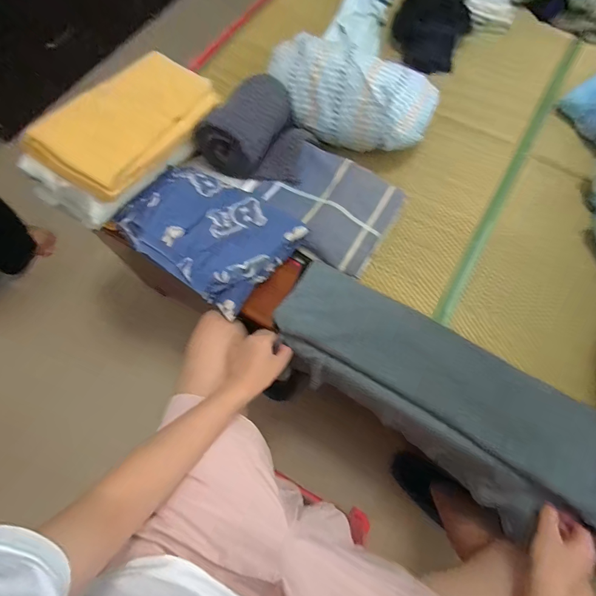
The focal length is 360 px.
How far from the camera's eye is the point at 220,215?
63.2 centimetres

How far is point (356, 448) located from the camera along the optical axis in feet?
3.30

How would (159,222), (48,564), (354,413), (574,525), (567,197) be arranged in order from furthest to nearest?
(354,413), (567,197), (159,222), (574,525), (48,564)

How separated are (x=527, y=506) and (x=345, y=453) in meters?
0.58

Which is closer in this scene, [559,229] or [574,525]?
[574,525]

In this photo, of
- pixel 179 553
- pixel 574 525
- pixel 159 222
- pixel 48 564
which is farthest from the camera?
pixel 159 222

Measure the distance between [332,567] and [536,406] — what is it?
0.35m

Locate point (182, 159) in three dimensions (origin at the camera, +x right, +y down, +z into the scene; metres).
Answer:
(-0.215, -0.257, 0.678)

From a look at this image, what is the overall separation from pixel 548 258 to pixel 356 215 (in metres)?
0.35

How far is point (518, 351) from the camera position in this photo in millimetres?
594

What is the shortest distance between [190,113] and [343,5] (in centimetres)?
56.4

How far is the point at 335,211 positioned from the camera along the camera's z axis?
64.5 centimetres

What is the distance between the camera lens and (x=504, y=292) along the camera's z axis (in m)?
0.63

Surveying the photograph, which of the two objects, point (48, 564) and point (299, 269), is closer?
point (48, 564)

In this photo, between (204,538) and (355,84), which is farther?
(355,84)

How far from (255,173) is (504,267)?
1.597 ft

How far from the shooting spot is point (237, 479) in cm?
47.0

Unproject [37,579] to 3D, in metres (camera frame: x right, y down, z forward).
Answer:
(-0.180, 0.194, 0.252)

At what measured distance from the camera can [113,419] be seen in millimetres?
1255

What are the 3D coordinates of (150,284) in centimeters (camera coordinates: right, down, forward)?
(-48.3, -4.5, 119.7)

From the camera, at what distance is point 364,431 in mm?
1002

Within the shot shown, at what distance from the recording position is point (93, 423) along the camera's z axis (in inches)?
48.50

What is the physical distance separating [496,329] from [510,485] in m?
0.23
